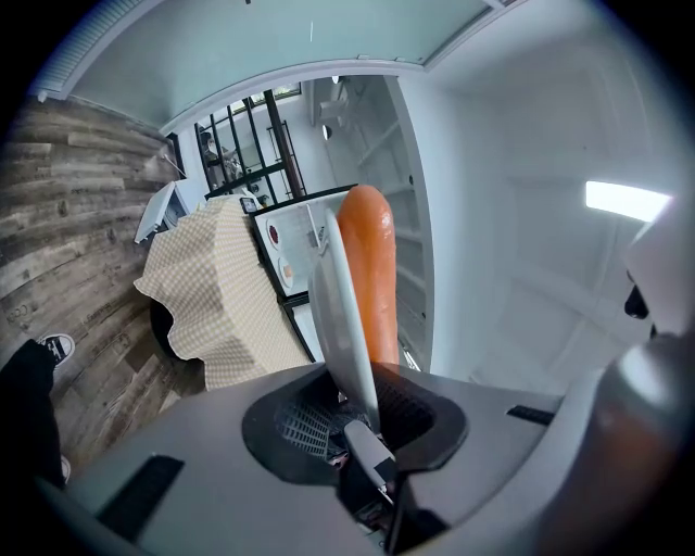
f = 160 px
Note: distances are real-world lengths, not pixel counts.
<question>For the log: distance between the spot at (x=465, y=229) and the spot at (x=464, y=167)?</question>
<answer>~73.5cm</answer>
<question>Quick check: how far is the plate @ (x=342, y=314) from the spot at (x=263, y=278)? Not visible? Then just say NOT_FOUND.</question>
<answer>~66.3cm</answer>
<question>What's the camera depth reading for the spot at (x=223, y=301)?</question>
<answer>~37.8cm</answer>
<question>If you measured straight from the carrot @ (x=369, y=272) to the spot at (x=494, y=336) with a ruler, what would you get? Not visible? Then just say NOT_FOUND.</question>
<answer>~417.8cm</answer>
